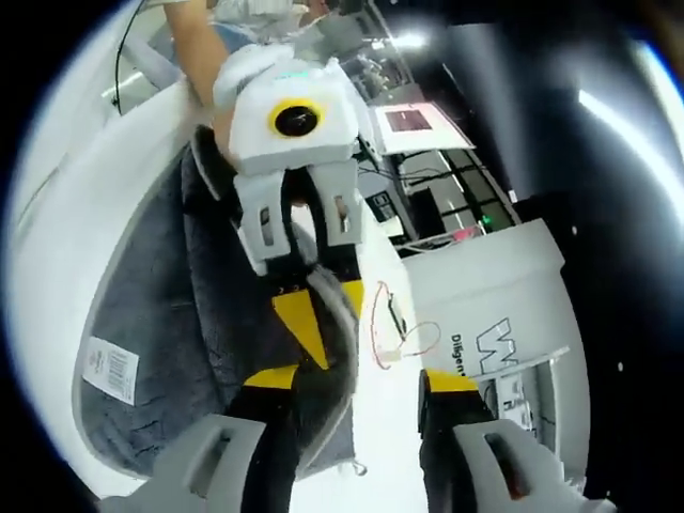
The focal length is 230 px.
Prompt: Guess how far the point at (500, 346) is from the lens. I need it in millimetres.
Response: 2077

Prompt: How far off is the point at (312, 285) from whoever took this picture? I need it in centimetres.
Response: 12.1

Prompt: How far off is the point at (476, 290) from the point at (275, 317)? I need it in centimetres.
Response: 263.1

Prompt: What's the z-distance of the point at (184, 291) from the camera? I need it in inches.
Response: 5.6

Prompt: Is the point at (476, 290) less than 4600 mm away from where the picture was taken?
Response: yes

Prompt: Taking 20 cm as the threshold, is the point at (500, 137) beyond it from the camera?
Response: yes

